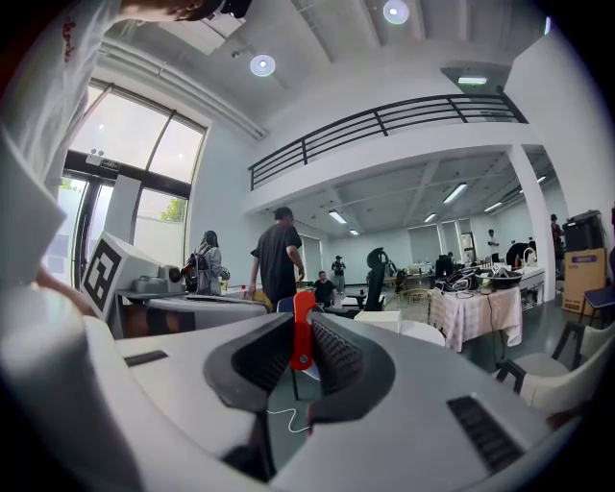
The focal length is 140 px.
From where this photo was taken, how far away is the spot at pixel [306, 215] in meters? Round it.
4.6 m

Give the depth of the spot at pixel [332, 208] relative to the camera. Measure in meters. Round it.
3.8 m

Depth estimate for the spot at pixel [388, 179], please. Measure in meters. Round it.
2.7 m

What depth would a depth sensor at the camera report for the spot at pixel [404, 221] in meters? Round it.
5.3 m

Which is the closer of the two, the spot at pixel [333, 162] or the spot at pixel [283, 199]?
the spot at pixel [333, 162]

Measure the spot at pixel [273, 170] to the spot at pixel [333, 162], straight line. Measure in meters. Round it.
1.6 m

